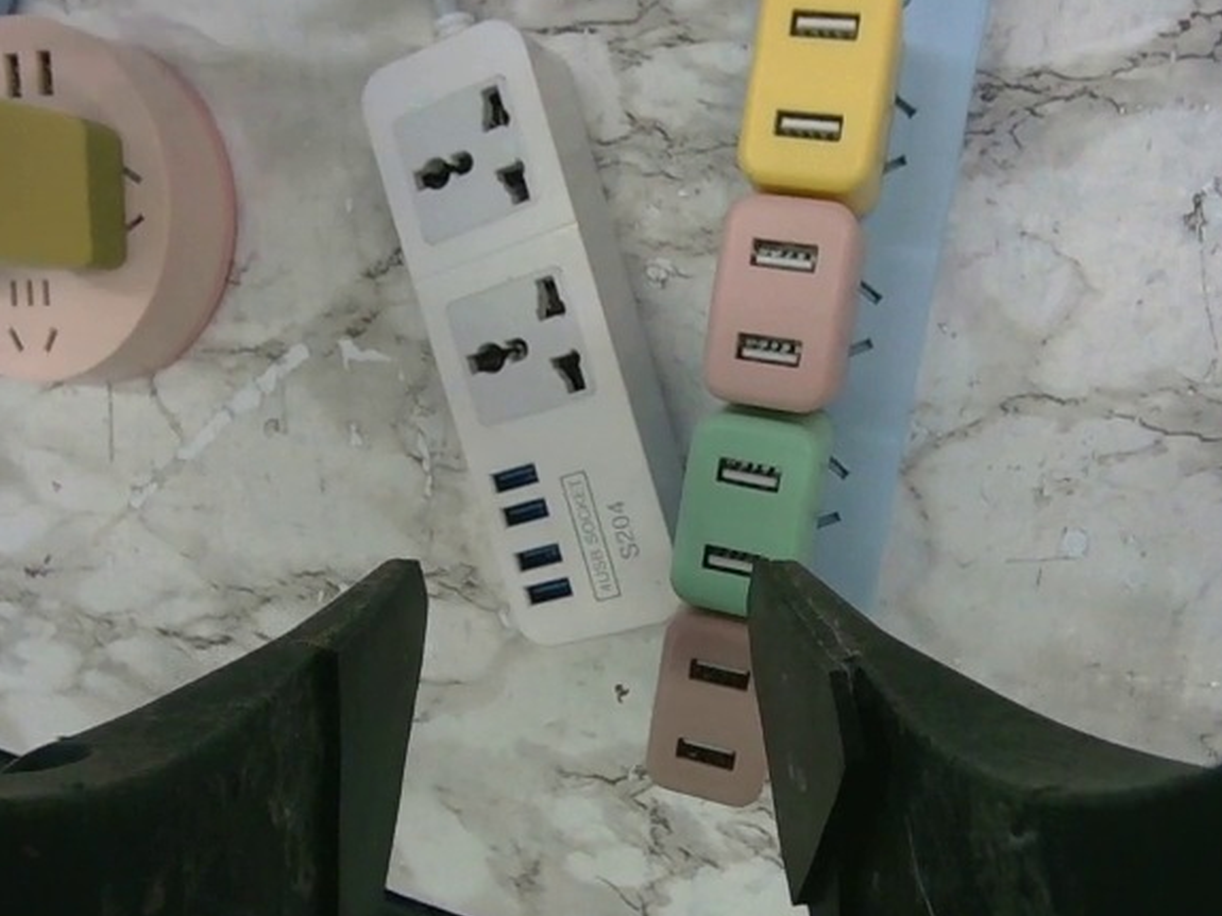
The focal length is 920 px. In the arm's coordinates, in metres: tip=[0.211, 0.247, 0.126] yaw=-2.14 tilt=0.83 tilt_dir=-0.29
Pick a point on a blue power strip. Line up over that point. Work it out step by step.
Blue power strip: at (940, 81)
Spot straight below the gripper: (722, 495)
Error right in the image ≈ 0.055 m
Error up in the image ≈ 0.098 m
Image right, in the arm's axes = (cos(yaw), sin(yaw)) = (cos(-2.14), sin(-2.14)) = (-0.539, -0.842)
Image up, in the arm's axes = (-sin(yaw), cos(yaw)) = (0.842, -0.539)
Move = error right × image right + error up × image up = 0.055 × (-0.539, -0.842) + 0.098 × (0.842, -0.539) = (0.053, -0.099) m
New position = tip + move = (0.211, 0.247) + (0.053, -0.099) = (0.264, 0.148) m
Distance to move = √(0.053² + (-0.099)²) = 0.112 m
Lined up before the move (within 0.02 m)? 0.112 ≥ 0.02, so no
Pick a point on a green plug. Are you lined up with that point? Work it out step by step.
Green plug: at (759, 453)
Spot straight below the gripper: (722, 495)
Error right in the image ≈ 0.021 m
Error up in the image ≈ 0.017 m
Image right, in the arm's axes = (cos(yaw), sin(yaw)) = (cos(-2.14), sin(-2.14)) = (-0.539, -0.842)
Image up, in the arm's axes = (-sin(yaw), cos(yaw)) = (0.842, -0.539)
Move = error right × image right + error up × image up = 0.021 × (-0.539, -0.842) + 0.017 × (0.842, -0.539) = (0.003, -0.027) m
New position = tip + move = (0.211, 0.247) + (0.003, -0.027) = (0.214, 0.220) m
Distance to move = √(0.003² + (-0.027)²) = 0.027 m
Lined up (within 0.02 m)? 0.027 ≥ 0.02, so no
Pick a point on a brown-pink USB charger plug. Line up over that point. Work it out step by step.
Brown-pink USB charger plug: at (791, 256)
Spot straight below the gripper: (722, 495)
Error right in the image ≈ 0.027 m
Error up in the image ≈ 0.055 m
Image right, in the arm's axes = (cos(yaw), sin(yaw)) = (cos(-2.14), sin(-2.14)) = (-0.539, -0.842)
Image up, in the arm's axes = (-sin(yaw), cos(yaw)) = (0.842, -0.539)
Move = error right × image right + error up × image up = 0.027 × (-0.539, -0.842) + 0.055 × (0.842, -0.539) = (0.032, -0.052) m
New position = tip + move = (0.211, 0.247) + (0.032, -0.052) = (0.243, 0.195) m
Distance to move = √(0.032² + (-0.052)²) = 0.061 m
Lined up before the move (within 0.02 m)? 0.061 ≥ 0.02, so no
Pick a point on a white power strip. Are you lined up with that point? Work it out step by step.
White power strip: at (470, 107)
Spot straight below the gripper: (722, 495)
Error right in the image ≈ -0.057 m
Error up in the image ≈ 0.101 m
Image right, in the arm's axes = (cos(yaw), sin(yaw)) = (cos(-2.14), sin(-2.14)) = (-0.539, -0.842)
Image up, in the arm's axes = (-sin(yaw), cos(yaw)) = (0.842, -0.539)
Move = error right × image right + error up × image up = -0.057 × (-0.539, -0.842) + 0.101 × (0.842, -0.539) = (0.116, -0.006) m
New position = tip + move = (0.211, 0.247) + (0.116, -0.006) = (0.327, 0.241) m
Distance to move = √(0.116² + (-0.006)²) = 0.116 m
Lined up (within 0.02 m)? 0.116 ≥ 0.02, so no
